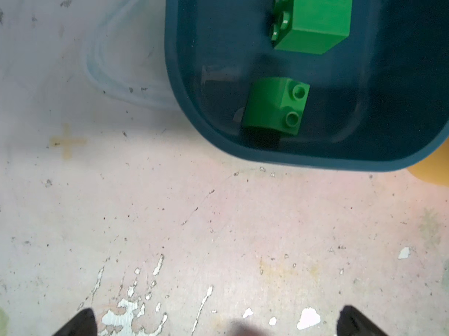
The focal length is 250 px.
If the dark teal container at [390, 82] were shoved to the right across the picture, would it head toward the edge or the middle?
A) the edge
B) the middle
A

Would a small pan to the left move the dark teal container at [390, 82] closer to the edge of the picture?
A) no
B) yes
B

